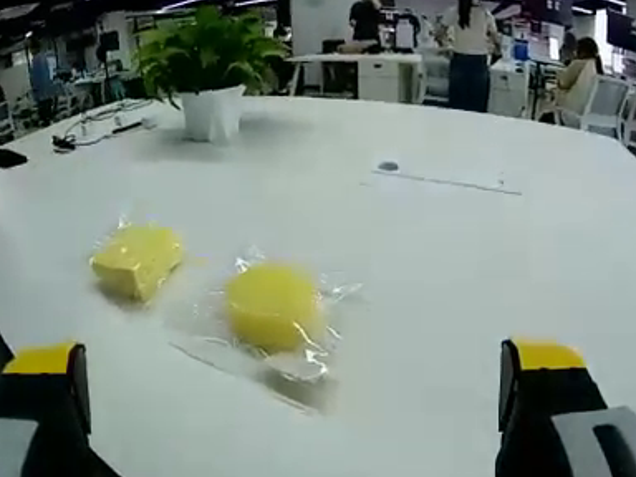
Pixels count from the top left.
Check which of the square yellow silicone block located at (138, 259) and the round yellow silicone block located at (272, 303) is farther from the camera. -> The square yellow silicone block sits farther back.
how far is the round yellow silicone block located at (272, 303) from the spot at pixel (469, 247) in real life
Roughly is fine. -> ~257 millimetres
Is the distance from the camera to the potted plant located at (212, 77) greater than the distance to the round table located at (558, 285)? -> Yes.
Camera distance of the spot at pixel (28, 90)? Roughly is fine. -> Around 3972 millimetres.
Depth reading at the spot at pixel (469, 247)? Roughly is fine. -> I'd say 405 millimetres.
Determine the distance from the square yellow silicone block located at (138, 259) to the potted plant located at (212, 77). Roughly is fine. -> The distance is about 536 millimetres.
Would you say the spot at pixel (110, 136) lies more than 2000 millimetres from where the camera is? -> No.
